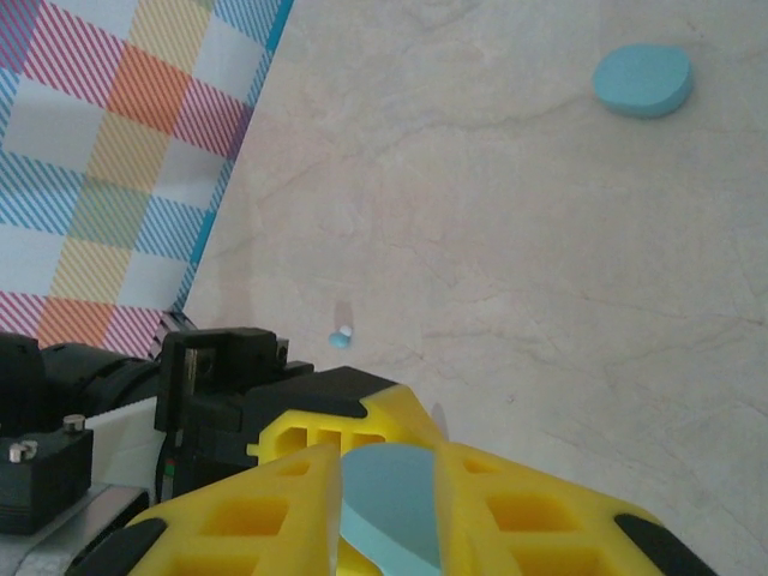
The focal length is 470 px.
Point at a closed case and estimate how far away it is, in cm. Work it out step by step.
Position in the image: (643, 81)
Edges: (642, 43), (642, 118)
Apparent span = 118 − 43 = 75 px
Actual span ≈ 4.7 cm
Distance = focal length × actual span ÷ apparent span = 470 × 4.7 ÷ 75 = 29.5 cm
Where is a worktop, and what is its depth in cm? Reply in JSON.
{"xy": [504, 240], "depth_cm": 38.0}
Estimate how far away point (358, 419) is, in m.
0.145
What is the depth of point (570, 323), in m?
0.335
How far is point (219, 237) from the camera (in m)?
0.676
